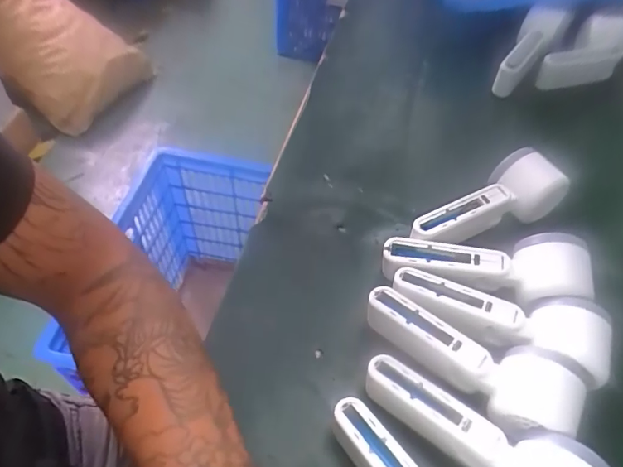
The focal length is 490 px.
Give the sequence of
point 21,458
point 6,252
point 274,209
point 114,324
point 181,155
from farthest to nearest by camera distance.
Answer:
point 181,155 > point 274,209 > point 21,458 > point 114,324 > point 6,252

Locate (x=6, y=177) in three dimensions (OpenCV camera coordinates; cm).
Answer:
(-17.5, -3.2, 28.2)

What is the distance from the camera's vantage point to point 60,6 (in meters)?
1.30

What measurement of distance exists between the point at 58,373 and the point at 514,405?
0.64 meters

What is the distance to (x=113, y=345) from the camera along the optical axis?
31.2 cm

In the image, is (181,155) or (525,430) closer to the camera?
(525,430)

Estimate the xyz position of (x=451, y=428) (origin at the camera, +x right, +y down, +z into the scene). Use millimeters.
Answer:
(93, 130, 328)

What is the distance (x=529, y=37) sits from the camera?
580mm

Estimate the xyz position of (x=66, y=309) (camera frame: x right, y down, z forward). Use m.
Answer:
(-0.161, 0.050, 0.323)

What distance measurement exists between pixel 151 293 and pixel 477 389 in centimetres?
24.6

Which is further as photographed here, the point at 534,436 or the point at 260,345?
the point at 260,345

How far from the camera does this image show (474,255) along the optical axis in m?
0.40

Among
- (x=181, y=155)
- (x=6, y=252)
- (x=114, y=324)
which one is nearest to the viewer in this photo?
(x=6, y=252)

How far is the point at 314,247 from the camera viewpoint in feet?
1.52

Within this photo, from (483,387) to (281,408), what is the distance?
0.487 ft

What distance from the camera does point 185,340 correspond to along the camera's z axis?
0.32 meters

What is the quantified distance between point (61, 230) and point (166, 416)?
0.13 metres

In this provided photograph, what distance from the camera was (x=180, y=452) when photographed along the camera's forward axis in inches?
10.80

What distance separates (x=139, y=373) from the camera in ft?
1.00

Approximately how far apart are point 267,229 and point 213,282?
76.1cm

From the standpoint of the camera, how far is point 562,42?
25.29 inches

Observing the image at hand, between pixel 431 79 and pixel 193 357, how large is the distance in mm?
439
